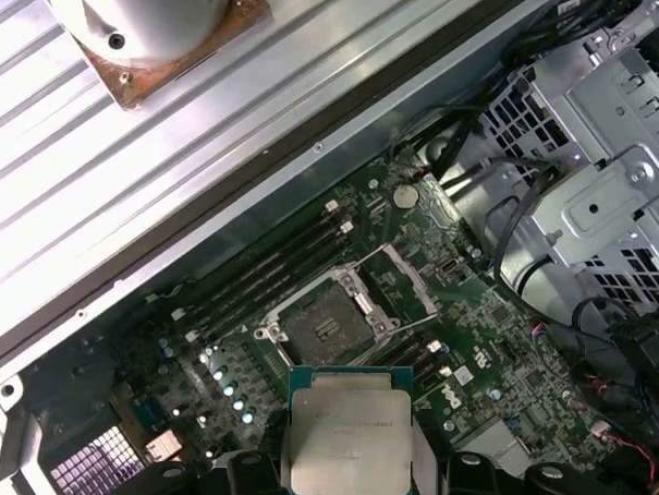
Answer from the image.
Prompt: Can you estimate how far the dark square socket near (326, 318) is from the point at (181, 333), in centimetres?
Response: 11.8 centimetres.

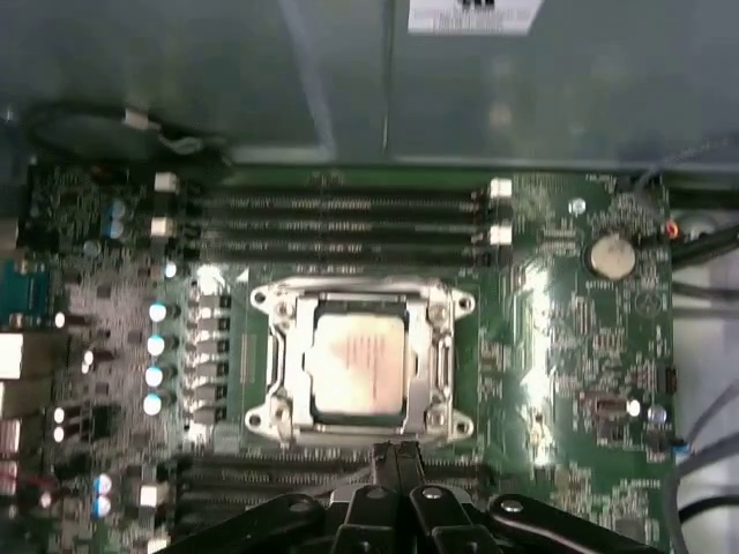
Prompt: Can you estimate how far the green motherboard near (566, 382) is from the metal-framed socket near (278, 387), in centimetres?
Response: 13.0 centimetres.

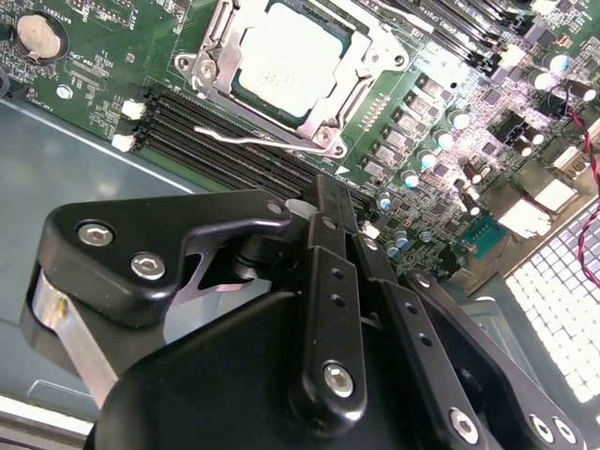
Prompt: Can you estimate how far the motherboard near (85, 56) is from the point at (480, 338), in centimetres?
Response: 21.7 centimetres.

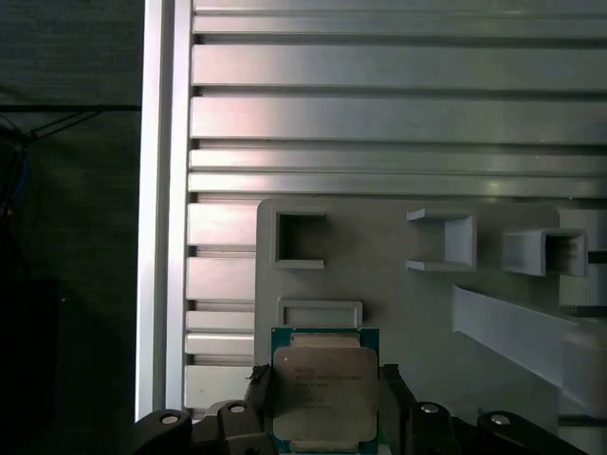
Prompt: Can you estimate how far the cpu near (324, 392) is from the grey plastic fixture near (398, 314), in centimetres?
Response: 13.1 centimetres.

